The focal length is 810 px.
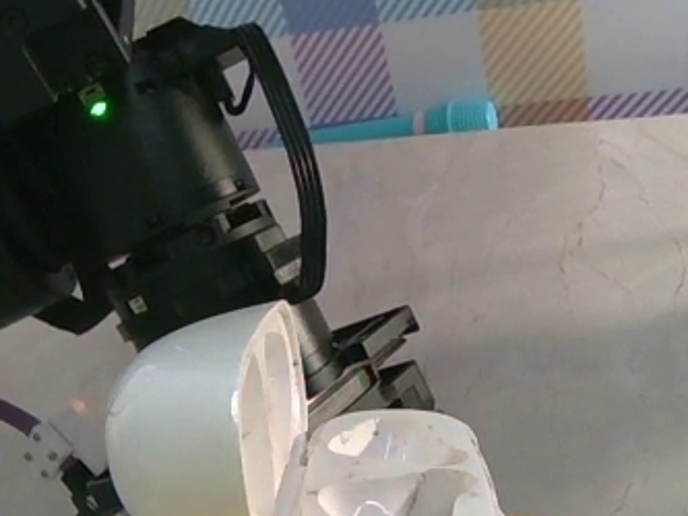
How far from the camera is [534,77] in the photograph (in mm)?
715

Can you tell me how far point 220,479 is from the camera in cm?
7.0

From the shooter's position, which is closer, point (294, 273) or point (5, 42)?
point (5, 42)

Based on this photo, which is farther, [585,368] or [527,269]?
[527,269]

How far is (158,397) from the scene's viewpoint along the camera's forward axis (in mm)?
74

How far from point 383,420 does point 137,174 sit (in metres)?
0.156

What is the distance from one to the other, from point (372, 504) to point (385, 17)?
0.693 m

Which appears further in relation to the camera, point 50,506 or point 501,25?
point 501,25

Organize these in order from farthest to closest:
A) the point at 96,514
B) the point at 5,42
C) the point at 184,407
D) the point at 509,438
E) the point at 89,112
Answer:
the point at 509,438 > the point at 96,514 > the point at 89,112 > the point at 5,42 > the point at 184,407

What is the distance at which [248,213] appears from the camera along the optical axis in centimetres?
24.9

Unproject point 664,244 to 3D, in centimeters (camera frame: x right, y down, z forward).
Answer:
(18.9, -0.8, 46.8)

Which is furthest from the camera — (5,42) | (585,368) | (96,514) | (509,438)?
(585,368)

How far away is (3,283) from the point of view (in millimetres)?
234

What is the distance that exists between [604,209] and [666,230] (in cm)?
4.7

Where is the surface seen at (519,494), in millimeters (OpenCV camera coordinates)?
(74, 99, 335)

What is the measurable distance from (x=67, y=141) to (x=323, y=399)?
103 mm

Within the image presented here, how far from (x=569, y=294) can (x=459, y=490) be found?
38.8 cm

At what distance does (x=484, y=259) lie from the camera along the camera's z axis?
499 mm

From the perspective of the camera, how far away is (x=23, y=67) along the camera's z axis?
0.196 m

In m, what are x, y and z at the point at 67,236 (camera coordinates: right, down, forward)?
(-0.083, -0.006, 0.250)

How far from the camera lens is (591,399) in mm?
374

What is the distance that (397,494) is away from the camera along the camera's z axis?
0.077 meters

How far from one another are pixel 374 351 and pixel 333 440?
0.569ft
